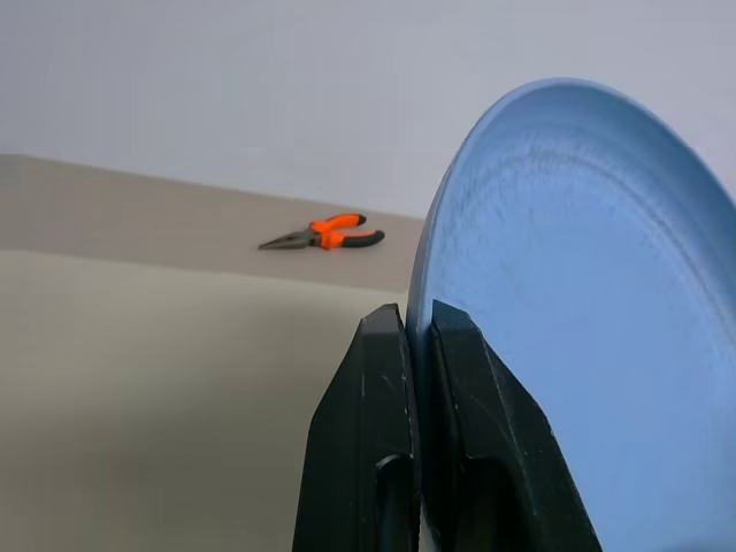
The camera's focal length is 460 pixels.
Prompt: what depth is the surface at (x=570, y=158) at
Measure in inches.
Response: Approximately 6.4 inches.

Prompt: Find out if the surface at (x=699, y=505) is farther than 9 inches from the camera
Answer yes or no.
Response: No.

Prompt: Give me the range from the camera to the surface at (x=375, y=244). Measure in inches.
Response: Approximately 22.6 inches.

Prompt: Determine the distance from the surface at (x=377, y=401) to the surface at (x=375, y=244). Measure in inches.
Response: Approximately 20.2 inches.

Prompt: Depth to the surface at (x=562, y=474), please. Measure in inches.
Response: Approximately 2.4 inches.

